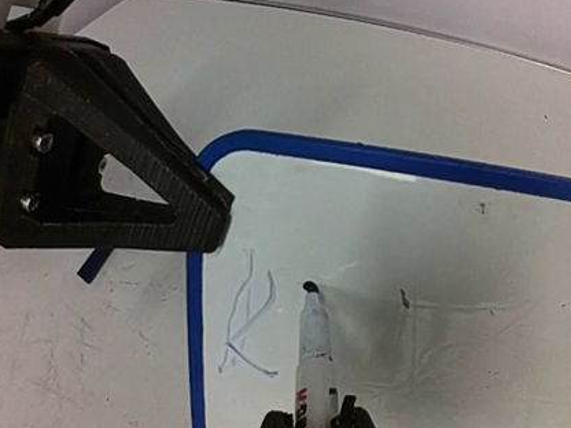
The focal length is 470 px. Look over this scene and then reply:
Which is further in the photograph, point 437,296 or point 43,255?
point 43,255

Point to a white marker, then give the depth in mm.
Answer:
[317,358], 116 mm

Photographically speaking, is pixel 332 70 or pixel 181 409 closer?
pixel 181 409

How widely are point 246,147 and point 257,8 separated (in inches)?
21.31

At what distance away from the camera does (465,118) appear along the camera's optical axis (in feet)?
1.397

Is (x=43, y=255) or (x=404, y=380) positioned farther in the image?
(x=43, y=255)

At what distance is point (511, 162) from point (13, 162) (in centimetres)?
38.2

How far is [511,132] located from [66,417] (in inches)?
17.34

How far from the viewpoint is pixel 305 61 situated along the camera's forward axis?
51.1 cm

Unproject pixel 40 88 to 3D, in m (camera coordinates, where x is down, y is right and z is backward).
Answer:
(-0.036, -0.073, -0.124)

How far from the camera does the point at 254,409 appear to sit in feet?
0.544

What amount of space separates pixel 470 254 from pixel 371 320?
0.120 ft

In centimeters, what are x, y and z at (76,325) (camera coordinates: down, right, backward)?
(8.4, -15.6, -32.3)

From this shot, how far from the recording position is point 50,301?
1.109 feet

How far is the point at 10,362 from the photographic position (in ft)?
1.001

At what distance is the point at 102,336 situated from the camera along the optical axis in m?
0.316

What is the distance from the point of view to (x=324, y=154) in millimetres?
132

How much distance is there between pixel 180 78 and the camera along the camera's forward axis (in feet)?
1.684
